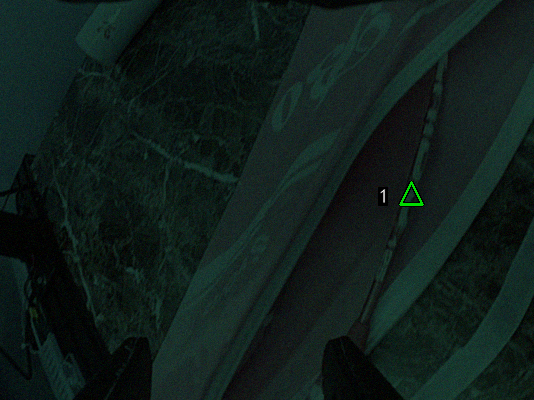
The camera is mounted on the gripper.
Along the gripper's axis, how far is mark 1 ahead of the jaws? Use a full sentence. To be level with mark 1, the gripper must still advance 0.105 meters.
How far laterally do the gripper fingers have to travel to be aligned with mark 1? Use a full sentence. In the left-right direction, mark 1 is displaced from the claw by 0.094 meters right.
